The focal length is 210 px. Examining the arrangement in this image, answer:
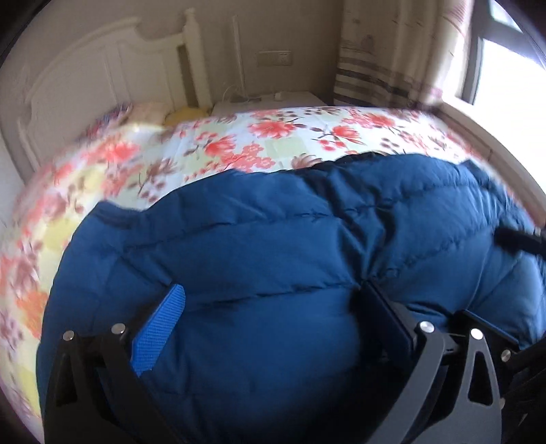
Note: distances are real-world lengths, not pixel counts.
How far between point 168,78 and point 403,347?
120.3 cm

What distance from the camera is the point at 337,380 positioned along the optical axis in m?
0.075

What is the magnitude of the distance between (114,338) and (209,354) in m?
0.049

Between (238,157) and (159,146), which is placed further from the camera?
(159,146)

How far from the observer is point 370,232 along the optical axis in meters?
0.118

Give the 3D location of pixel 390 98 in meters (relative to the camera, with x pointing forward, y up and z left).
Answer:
(0.578, 0.457, -0.429)

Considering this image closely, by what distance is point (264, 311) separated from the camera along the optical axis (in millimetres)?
100

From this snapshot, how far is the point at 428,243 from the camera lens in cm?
10.6

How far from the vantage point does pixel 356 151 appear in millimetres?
271

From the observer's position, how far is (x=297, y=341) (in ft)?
0.294

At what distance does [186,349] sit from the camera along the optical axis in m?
0.088

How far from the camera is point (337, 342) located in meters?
0.089

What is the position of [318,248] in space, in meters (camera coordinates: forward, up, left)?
(0.112, -0.014, -0.024)

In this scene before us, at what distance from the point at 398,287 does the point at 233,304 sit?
9.3 centimetres

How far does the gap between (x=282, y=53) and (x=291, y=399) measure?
47.35 inches

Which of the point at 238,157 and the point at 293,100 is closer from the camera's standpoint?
the point at 238,157

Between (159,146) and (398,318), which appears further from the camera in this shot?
(159,146)

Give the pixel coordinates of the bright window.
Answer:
[505, 68]
